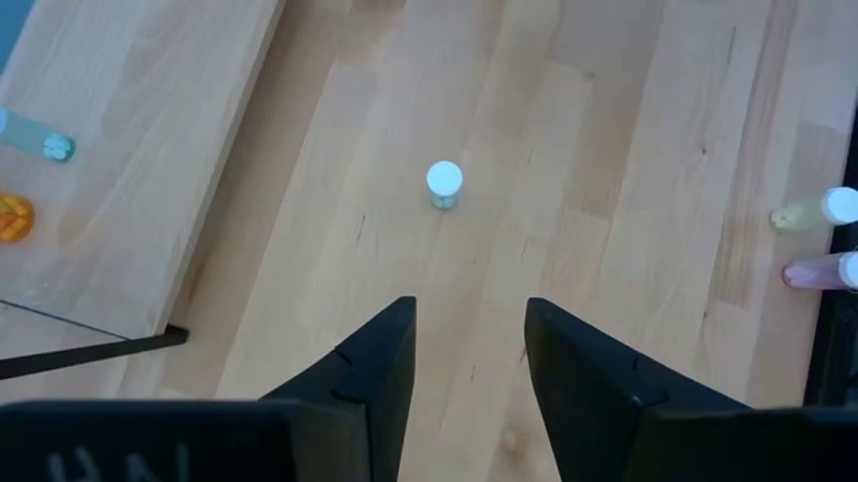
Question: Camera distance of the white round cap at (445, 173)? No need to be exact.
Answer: About 13 inches

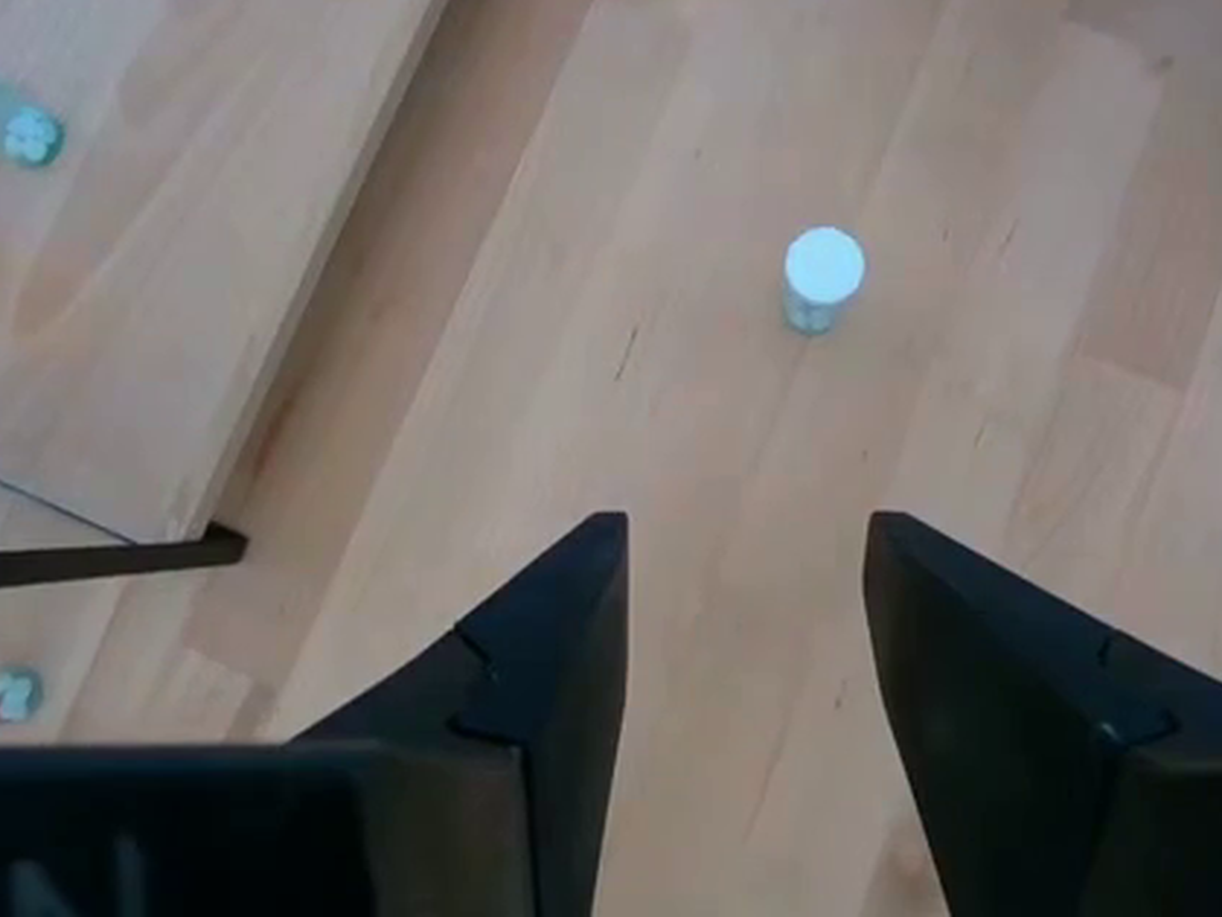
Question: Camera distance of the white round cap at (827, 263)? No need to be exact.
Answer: About 13 inches

